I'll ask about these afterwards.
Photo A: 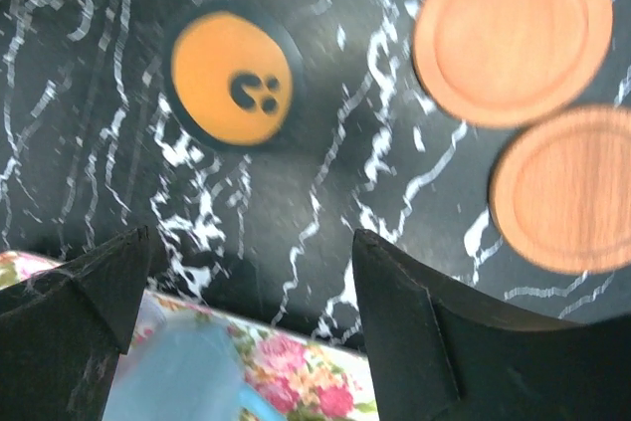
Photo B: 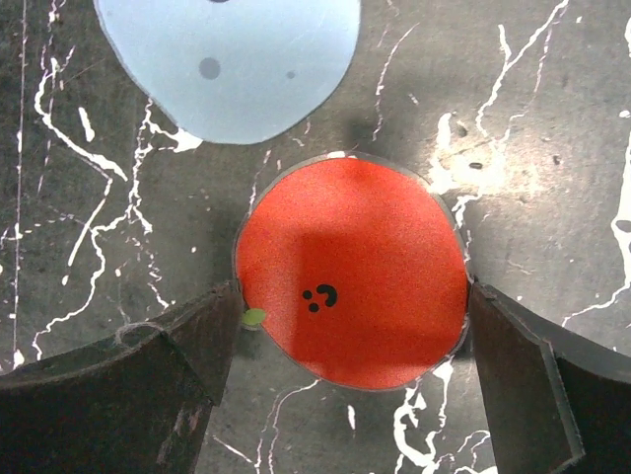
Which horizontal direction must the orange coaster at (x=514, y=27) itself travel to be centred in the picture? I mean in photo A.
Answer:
Left
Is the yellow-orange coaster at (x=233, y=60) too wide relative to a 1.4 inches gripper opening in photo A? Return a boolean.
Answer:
True
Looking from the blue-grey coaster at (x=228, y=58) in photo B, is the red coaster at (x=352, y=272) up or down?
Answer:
Down
